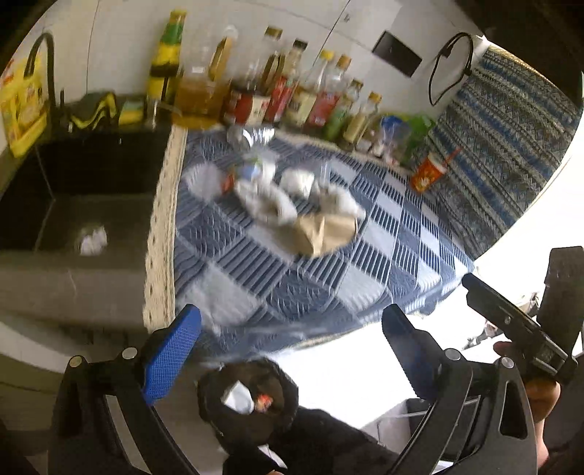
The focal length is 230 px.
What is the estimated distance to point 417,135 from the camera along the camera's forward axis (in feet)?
2.212

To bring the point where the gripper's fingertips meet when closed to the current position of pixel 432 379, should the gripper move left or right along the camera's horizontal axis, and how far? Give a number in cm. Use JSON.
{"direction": "right", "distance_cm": 5.0}

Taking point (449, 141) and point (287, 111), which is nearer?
point (287, 111)

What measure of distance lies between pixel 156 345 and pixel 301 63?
58.2 cm

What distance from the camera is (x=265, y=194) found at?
30.0 cm

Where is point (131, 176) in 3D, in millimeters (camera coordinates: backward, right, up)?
(-418, -385, 162)

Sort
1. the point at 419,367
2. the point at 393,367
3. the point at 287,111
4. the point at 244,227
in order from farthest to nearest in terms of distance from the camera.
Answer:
the point at 393,367 > the point at 287,111 > the point at 244,227 > the point at 419,367

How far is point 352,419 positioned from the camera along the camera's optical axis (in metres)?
0.946

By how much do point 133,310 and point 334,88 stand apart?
62.2 centimetres

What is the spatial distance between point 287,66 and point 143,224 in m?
0.494

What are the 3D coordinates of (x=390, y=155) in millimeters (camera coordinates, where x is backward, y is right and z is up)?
(-682, 333, 305)

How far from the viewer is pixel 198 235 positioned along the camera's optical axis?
27.3 cm

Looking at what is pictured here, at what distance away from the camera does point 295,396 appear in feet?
1.581

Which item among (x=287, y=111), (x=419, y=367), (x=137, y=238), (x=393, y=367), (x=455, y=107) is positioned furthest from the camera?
(x=393, y=367)

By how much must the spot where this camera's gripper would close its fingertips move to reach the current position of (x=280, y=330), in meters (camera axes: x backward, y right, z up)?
(-0.160, -0.017, -0.081)

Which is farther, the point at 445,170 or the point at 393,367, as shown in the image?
the point at 393,367

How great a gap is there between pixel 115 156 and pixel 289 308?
491 mm

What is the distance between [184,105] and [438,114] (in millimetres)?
861

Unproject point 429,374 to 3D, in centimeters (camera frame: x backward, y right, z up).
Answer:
(-6.1, 5.0, -4.8)

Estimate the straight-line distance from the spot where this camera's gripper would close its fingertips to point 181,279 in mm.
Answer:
160

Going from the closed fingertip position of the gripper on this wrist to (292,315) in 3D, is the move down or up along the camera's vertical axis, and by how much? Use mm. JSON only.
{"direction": "down", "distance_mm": 54}

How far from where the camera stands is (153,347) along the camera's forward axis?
0.231 ft

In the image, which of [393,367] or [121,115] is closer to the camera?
[121,115]

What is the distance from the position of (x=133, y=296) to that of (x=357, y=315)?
330 millimetres

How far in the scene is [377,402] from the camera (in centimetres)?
104.8

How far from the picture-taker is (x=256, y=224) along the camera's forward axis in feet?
1.065

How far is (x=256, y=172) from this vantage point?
0.324m
